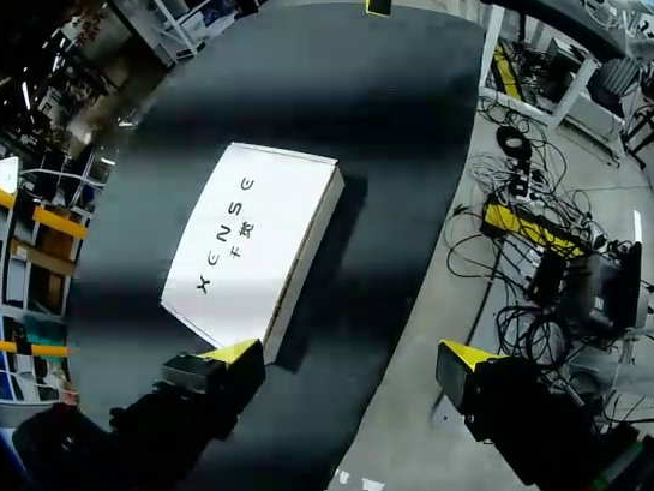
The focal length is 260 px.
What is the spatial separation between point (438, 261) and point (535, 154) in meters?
0.841

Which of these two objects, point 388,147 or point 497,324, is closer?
point 388,147

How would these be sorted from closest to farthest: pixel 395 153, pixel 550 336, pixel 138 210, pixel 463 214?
pixel 395 153, pixel 138 210, pixel 550 336, pixel 463 214

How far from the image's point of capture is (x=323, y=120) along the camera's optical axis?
11.10 inches

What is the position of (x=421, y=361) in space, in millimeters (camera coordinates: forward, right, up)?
(828, 347, -437)

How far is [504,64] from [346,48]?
1620mm

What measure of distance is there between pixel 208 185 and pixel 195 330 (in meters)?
0.152

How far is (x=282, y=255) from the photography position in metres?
0.207

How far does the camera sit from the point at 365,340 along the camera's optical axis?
0.210 meters

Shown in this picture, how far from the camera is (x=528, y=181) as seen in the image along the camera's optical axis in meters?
0.849

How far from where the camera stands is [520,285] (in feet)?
2.360

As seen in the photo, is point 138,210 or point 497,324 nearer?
point 138,210

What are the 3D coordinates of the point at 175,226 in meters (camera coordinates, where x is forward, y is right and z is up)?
(0.301, -0.207, 0.027)

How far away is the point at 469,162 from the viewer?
99.7cm

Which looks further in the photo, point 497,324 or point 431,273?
point 431,273

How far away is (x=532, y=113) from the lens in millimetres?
940

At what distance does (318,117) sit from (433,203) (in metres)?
0.175

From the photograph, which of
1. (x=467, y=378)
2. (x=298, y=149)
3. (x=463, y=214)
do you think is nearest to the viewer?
(x=467, y=378)

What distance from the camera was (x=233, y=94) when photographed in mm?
350

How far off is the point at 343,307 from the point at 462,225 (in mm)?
888

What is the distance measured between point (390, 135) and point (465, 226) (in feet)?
2.694

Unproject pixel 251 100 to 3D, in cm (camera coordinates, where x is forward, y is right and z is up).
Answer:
(33.0, -12.0, 22.1)

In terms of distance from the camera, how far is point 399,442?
2.507 feet
